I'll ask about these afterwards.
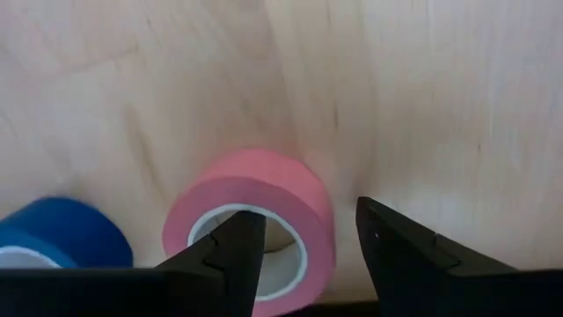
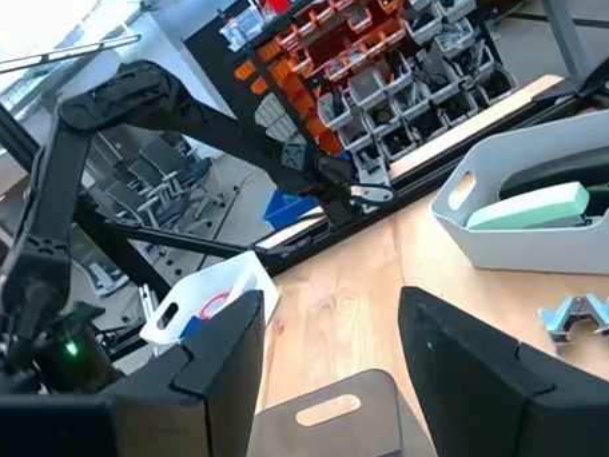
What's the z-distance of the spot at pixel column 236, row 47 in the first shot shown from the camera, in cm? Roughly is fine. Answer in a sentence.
The depth of the spot at pixel column 236, row 47 in the first shot shown is 10 cm.

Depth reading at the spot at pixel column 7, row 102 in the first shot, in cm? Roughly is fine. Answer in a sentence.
From where the picture was taken, the spot at pixel column 7, row 102 in the first shot is about 13 cm away.

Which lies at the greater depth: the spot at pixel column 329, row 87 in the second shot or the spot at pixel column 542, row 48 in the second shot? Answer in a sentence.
Looking at the spot at pixel column 329, row 87 in the second shot and the spot at pixel column 542, row 48 in the second shot, the one further back is the spot at pixel column 542, row 48 in the second shot.

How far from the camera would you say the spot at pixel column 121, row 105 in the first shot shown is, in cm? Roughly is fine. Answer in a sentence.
From the lens, the spot at pixel column 121, row 105 in the first shot shown is about 12 cm away.

